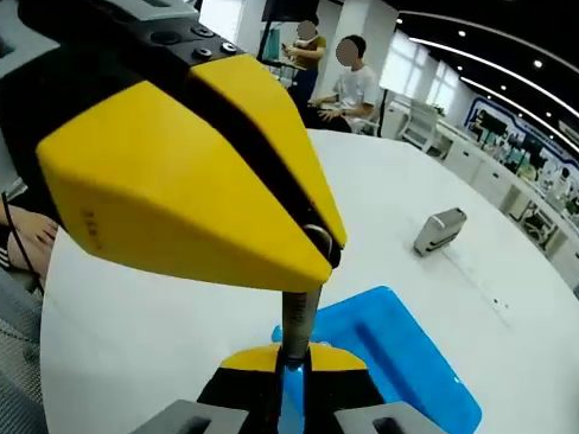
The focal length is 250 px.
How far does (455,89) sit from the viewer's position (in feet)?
14.22

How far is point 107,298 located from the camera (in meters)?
0.19

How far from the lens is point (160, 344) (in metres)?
0.17

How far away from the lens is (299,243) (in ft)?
0.13

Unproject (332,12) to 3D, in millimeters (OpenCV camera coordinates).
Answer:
(732, -3523, 3192)

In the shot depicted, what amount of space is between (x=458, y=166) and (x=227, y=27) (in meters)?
3.71

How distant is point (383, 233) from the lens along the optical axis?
38.2cm

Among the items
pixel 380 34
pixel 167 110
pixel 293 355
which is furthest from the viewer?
pixel 380 34

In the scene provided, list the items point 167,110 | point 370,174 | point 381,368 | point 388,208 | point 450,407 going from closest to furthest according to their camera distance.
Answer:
point 167,110
point 450,407
point 381,368
point 388,208
point 370,174

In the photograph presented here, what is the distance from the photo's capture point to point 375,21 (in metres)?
2.49

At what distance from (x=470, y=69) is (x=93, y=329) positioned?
642.2 centimetres

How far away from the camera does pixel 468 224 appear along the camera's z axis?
19.57 inches

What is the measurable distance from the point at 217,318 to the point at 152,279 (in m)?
0.08

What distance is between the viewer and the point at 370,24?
250.0cm

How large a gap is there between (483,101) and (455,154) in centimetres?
441.6

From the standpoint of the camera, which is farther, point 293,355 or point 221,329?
point 221,329

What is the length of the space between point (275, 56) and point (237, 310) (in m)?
1.65

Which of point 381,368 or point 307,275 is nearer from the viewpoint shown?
point 307,275

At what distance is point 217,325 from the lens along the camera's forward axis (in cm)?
20.4

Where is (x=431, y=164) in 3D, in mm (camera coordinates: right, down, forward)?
(540, -203, 833)

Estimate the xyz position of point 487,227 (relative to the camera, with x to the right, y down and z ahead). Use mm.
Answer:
(534, 25, 524)

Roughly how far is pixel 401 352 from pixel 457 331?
128 mm

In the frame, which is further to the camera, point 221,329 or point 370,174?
point 370,174
